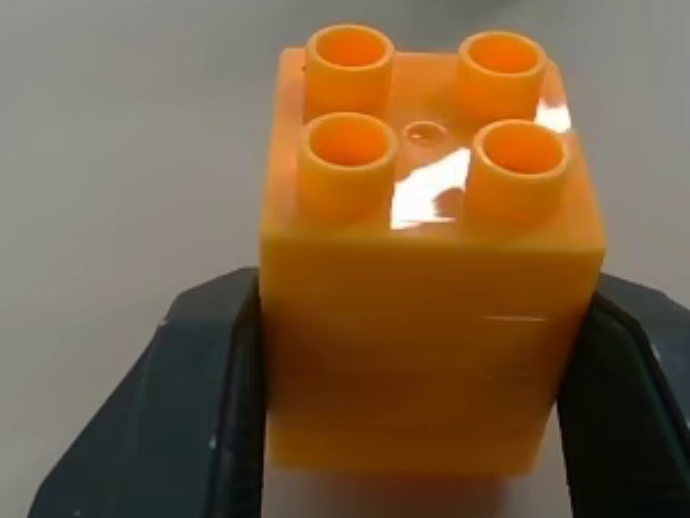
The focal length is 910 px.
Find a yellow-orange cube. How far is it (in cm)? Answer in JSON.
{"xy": [432, 264], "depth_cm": 8.3}
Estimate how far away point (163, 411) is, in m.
0.07
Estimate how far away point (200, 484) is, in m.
0.06
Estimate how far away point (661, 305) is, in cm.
8.4
